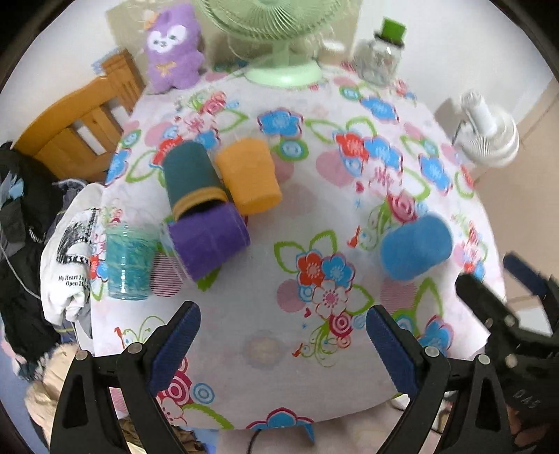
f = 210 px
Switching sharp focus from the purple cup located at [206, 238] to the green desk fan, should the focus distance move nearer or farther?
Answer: Farther
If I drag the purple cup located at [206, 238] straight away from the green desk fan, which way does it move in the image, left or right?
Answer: Left
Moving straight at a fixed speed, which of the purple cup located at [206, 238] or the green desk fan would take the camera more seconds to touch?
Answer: The green desk fan
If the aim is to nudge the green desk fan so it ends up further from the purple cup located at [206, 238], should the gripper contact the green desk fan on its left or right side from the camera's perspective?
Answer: Left
